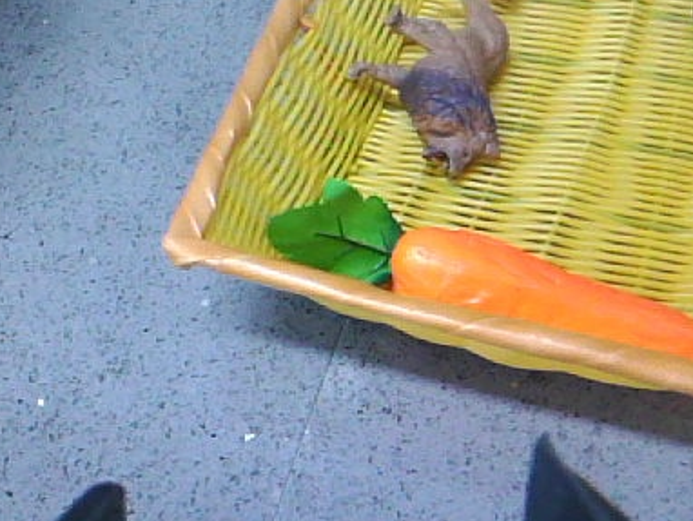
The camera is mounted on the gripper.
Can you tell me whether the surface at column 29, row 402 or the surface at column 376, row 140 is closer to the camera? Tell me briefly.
The surface at column 29, row 402 is the nearer one.
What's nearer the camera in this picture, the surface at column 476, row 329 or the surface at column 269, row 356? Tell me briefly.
The surface at column 476, row 329 is nearer.
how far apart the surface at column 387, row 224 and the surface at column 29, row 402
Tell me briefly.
Looks like 16.4 cm.
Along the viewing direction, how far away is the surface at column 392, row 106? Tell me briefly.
Its depth is about 43.9 cm.
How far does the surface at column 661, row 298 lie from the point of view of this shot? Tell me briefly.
Estimated at 37.5 cm.
